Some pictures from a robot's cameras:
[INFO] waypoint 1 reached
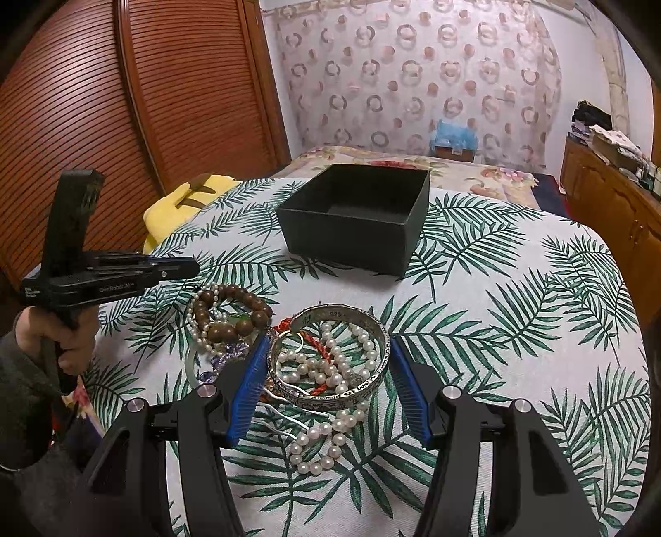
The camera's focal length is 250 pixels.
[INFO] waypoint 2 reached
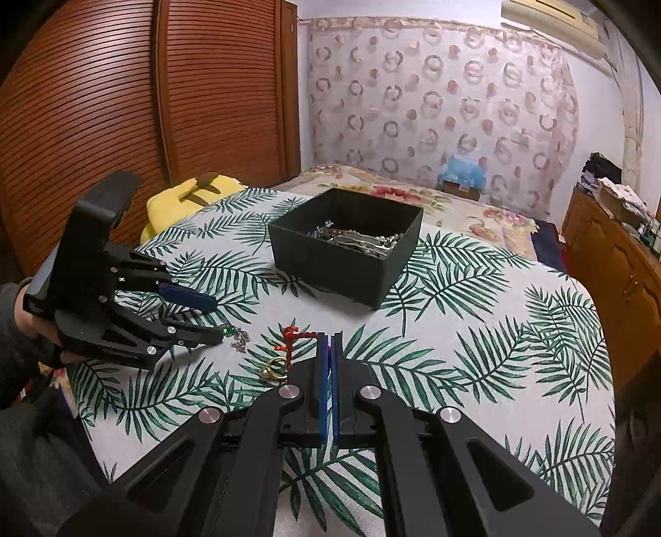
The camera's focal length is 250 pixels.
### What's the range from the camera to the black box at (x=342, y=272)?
22.9 cm

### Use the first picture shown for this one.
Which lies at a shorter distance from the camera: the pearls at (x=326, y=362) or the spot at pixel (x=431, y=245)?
The pearls at (x=326, y=362)

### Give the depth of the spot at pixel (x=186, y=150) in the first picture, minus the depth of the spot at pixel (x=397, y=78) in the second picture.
-67.3 cm

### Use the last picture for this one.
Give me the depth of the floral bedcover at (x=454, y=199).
119.6 cm

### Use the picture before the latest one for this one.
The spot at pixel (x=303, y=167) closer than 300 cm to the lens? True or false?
True

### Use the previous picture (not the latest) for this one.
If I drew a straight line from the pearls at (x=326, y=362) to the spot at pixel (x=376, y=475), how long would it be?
8.2 cm

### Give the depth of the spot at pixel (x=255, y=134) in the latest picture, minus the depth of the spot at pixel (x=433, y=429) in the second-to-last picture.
103.3 cm

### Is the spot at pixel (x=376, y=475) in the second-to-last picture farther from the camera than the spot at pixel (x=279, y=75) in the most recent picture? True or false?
False

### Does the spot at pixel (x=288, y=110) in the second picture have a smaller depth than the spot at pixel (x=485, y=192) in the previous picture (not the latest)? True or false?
False

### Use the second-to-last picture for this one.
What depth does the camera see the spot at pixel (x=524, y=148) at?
133.4 cm

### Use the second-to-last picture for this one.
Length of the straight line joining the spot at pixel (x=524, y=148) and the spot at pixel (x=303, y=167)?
169.5 cm

